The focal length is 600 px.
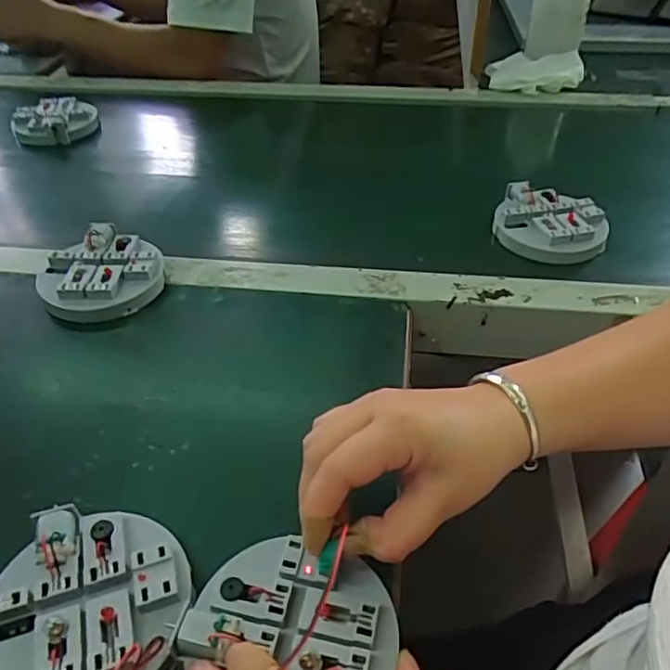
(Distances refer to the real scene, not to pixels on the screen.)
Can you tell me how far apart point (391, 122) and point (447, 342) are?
1.490ft

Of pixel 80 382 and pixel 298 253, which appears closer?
pixel 80 382

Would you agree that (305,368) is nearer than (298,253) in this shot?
Yes

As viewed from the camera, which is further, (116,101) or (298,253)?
(298,253)

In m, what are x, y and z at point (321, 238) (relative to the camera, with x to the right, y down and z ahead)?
(-0.024, -0.172, 1.066)

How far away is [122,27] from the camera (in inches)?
35.73

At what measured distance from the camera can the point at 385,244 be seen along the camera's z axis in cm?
104.9

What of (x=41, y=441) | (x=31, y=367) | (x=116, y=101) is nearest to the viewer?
(x=41, y=441)

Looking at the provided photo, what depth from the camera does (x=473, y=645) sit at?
49.5cm

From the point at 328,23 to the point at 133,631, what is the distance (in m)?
2.281

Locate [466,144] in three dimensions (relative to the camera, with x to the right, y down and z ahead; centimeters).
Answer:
(19.5, -28.3, 88.4)

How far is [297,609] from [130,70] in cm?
95.8

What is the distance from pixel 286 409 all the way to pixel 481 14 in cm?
63.1

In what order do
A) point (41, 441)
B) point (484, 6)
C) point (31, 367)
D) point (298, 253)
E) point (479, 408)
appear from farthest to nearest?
point (298, 253) → point (484, 6) → point (31, 367) → point (41, 441) → point (479, 408)

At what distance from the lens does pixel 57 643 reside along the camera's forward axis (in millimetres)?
285

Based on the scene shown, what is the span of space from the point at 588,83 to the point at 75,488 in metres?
0.831

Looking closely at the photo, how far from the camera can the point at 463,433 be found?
0.301 meters

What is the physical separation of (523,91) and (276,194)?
41.4cm

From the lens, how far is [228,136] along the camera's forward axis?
3.081ft

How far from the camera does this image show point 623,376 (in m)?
0.352

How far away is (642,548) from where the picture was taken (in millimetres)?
675

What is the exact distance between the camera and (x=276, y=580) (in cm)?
30.6

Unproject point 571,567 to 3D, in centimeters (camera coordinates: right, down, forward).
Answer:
(39.2, 38.6, 98.9)
